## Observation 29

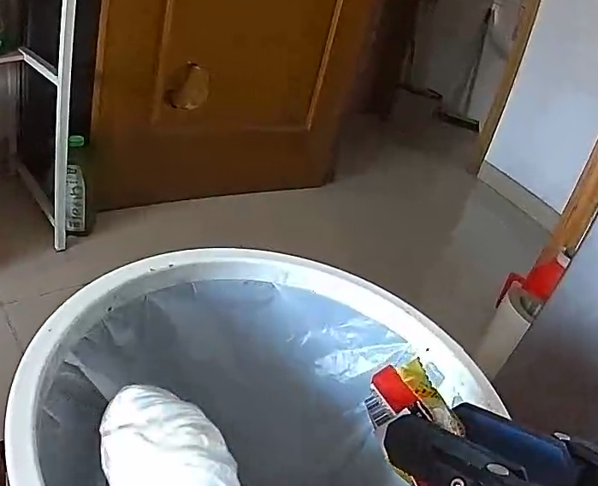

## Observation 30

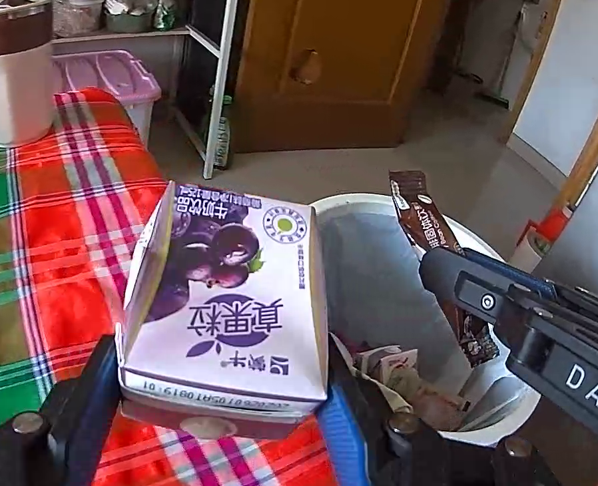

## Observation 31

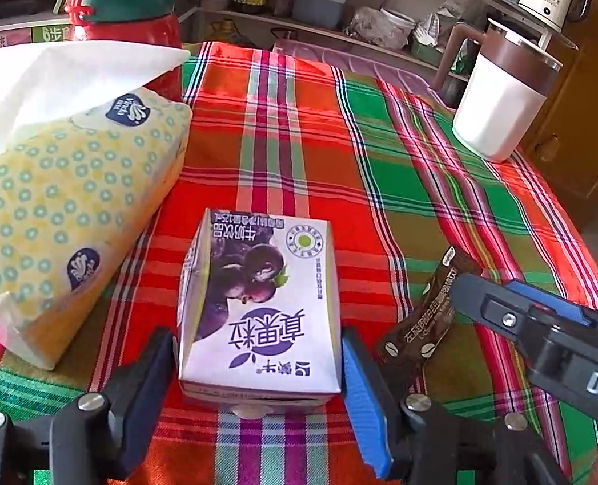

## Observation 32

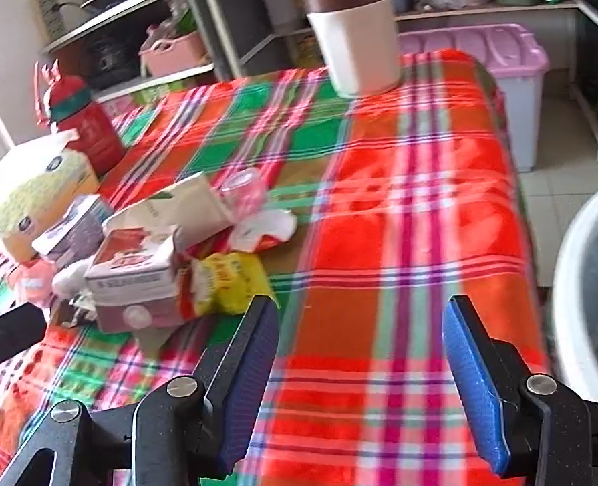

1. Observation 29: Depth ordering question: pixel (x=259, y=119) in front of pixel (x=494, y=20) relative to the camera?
Yes
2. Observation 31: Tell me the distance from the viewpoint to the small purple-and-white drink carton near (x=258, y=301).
I'd say 0.11 m.
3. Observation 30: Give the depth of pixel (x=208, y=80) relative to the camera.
Approximately 1.16 m.
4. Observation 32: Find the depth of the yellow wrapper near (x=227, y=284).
Maybe 0.22 m.
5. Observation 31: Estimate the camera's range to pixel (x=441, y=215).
That's 0.24 m.
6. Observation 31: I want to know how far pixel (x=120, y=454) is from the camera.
Maybe 0.06 m.
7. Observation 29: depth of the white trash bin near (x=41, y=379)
About 0.19 m.
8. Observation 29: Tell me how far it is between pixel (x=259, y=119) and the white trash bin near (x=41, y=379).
Close to 1.29 m.
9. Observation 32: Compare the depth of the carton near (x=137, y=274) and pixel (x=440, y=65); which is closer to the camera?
I'd say the carton near (x=137, y=274).
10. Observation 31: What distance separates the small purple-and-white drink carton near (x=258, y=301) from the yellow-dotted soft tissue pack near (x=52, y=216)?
0.08 m or so.
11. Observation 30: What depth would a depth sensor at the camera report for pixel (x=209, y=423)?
0.10 m.
